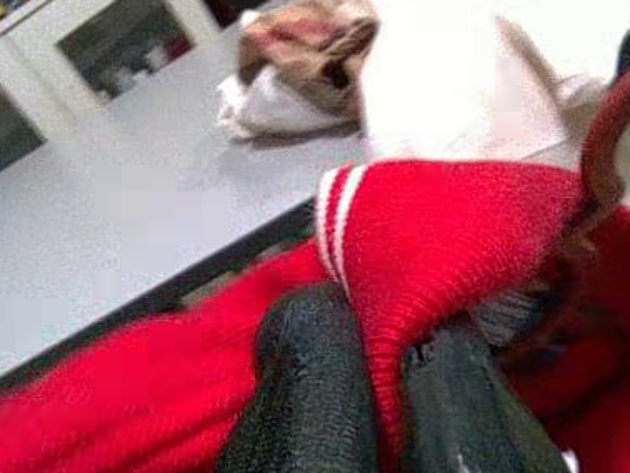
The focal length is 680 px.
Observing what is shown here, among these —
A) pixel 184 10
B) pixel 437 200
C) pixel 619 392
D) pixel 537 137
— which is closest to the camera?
pixel 437 200

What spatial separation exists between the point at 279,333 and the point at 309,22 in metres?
0.39

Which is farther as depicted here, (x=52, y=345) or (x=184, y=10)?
(x=184, y=10)

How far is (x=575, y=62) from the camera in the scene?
34.0 centimetres

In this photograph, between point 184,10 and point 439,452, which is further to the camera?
point 184,10

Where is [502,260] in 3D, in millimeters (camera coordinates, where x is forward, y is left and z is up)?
(79, -22, -3)

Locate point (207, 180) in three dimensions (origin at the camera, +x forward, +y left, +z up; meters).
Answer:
(0.521, 0.083, 0.042)

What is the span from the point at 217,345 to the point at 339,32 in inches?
13.91

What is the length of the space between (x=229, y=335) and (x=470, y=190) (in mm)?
43

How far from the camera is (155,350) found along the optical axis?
10.2 cm

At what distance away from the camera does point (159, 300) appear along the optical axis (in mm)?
422

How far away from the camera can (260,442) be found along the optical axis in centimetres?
6.4

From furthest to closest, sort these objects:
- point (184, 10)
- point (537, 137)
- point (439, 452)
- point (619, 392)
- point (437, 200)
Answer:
1. point (184, 10)
2. point (537, 137)
3. point (619, 392)
4. point (437, 200)
5. point (439, 452)

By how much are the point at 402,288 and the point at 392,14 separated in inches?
14.70

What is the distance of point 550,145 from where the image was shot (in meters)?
0.36

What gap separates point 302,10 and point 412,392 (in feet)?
1.36

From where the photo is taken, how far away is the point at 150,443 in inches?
3.50

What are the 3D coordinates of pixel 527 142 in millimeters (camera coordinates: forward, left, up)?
(367, -115, 50)

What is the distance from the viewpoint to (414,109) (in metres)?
0.38

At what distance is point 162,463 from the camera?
0.09 meters

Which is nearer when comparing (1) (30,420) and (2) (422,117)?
(1) (30,420)

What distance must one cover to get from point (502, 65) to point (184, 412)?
0.33 metres

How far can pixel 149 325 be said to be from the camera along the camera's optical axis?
0.357 ft
